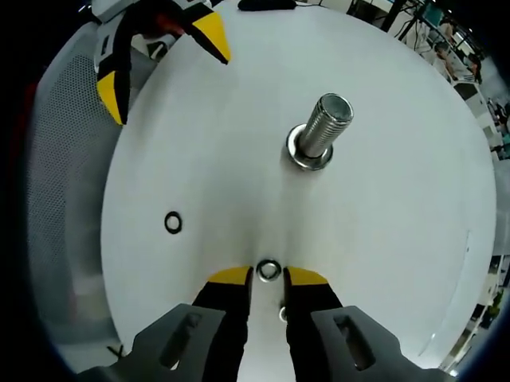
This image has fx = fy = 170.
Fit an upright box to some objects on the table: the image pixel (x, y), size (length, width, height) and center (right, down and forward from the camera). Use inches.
- silver metal bolt: [309, 145]; [1.4, 1.0, 2.7]; [1.4, -1.3, 3.9] in

